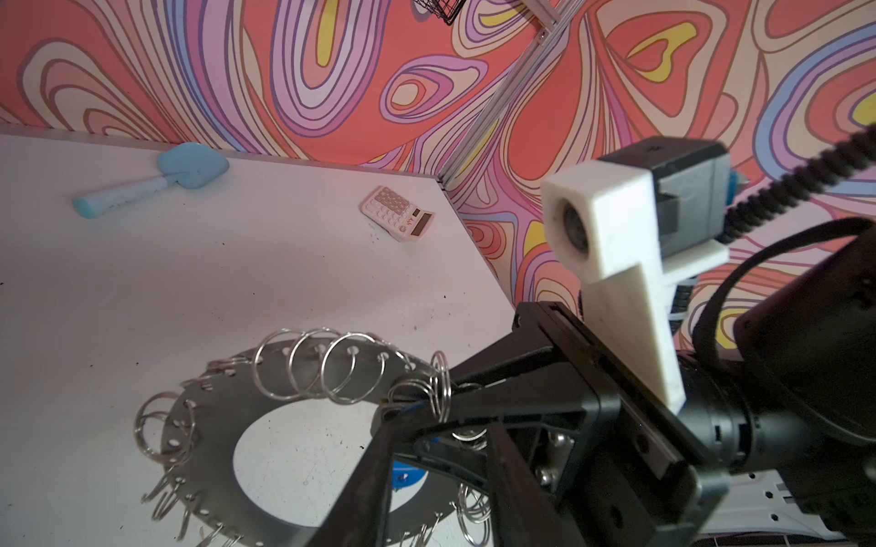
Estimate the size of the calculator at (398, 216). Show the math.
True span ≈ 14.7 cm
Edges: (365, 198), (425, 231)
Span in the image = √((425 − 365)² + (231 − 198)²) = 68 px
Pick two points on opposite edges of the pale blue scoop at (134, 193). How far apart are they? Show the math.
True span ≈ 19.5 cm
Edges: (86, 217), (218, 152)
Span in the image = √((218 − 86)² + (217 − 152)²) = 147 px
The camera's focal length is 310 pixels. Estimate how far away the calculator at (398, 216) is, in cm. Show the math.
Depth = focal length × true span ÷ span in the image = 310 × 14.7 ÷ 68 = 67.0 cm
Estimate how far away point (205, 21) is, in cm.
42.2
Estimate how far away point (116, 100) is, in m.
0.435
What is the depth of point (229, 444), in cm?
12.6
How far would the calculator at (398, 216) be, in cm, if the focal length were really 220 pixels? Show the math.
Depth = focal length × true span ÷ span in the image = 220 × 14.7 ÷ 68 = 47.6 cm
